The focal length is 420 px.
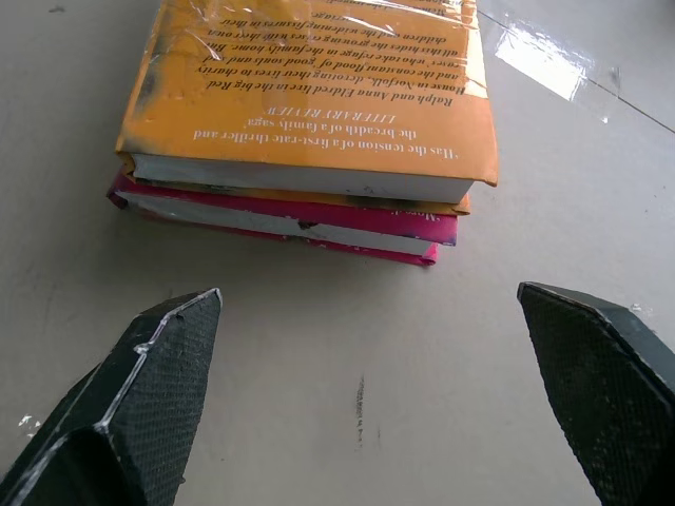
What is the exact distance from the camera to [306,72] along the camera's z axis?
0.524 feet

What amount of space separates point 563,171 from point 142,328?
24.1 centimetres

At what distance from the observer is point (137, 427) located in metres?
0.062

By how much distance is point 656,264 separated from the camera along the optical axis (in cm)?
21.9

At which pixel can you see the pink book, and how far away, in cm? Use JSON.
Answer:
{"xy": [286, 224], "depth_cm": 18.0}

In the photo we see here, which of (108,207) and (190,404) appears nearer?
(190,404)

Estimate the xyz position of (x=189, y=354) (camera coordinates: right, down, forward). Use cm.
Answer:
(-2.8, 2.0, 8.1)

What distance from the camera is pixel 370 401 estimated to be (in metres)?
0.175

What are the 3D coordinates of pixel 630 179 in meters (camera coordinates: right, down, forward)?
(0.173, -0.043, 0.239)

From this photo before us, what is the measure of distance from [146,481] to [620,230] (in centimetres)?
25.1

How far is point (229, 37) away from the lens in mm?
168

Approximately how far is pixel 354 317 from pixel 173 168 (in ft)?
0.321

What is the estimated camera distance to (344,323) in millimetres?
186

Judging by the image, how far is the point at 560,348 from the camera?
8.4 cm

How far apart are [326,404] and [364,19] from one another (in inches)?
6.33

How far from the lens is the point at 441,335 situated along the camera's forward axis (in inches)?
7.40

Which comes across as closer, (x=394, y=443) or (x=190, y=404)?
(x=190, y=404)

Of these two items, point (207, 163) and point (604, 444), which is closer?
point (604, 444)
